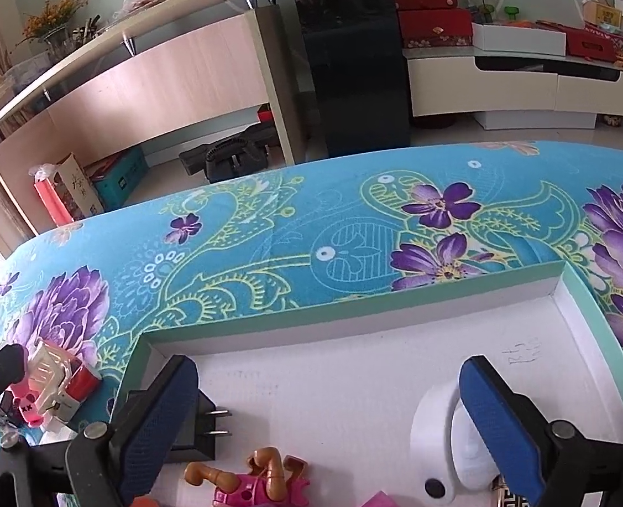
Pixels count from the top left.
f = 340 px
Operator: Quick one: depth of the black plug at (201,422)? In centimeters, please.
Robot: about 16.6 cm
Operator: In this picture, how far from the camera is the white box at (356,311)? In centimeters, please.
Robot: about 19.6 cm
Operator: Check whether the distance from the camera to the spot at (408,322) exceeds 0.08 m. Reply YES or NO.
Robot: YES
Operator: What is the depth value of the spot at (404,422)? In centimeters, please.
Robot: about 15.9 cm
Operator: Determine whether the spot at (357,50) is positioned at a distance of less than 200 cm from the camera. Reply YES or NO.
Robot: YES
